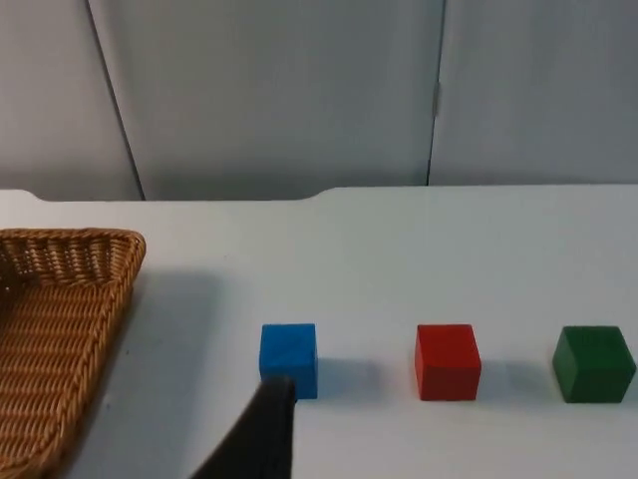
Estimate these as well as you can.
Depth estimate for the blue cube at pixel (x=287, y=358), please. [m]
Roughly 0.506 m.
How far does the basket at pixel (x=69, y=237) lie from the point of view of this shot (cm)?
Roughly 61.3 cm.
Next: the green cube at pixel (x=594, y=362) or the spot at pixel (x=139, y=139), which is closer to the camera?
The green cube at pixel (x=594, y=362).
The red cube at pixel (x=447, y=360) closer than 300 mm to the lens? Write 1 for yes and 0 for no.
0
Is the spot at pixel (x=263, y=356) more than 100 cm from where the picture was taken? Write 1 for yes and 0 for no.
0
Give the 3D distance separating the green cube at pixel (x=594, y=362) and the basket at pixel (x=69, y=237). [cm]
Roughly 49.8 cm.
